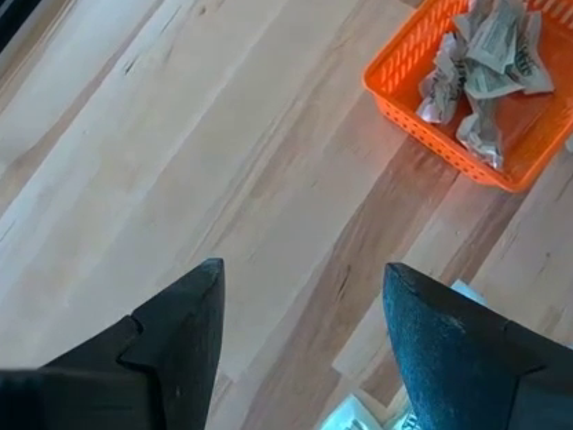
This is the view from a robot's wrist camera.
Which of the spot at pixel x=350, y=210 and the spot at pixel x=141, y=385 is the camera farther from?
the spot at pixel x=350, y=210
What distance is the bin at x=572, y=66 from the camera at in inches?
approx. 12.3in
How far is the spot at pixel x=61, y=312 from where the picture was taken in inches?
approx. 12.8in
Estimate the camera's range to the spot at pixel x=91, y=268. Measure in inches.
approx. 12.9in
the spot at pixel x=105, y=18 further than 40in from cam
Yes or no?
no
Please tell me the depth of the spot at pixel x=540, y=50 as seen from the camera. Measure in inches.
approx. 12.5in
is the spot at pixel x=113, y=254 further away than 29in from cam
Yes or no?
no
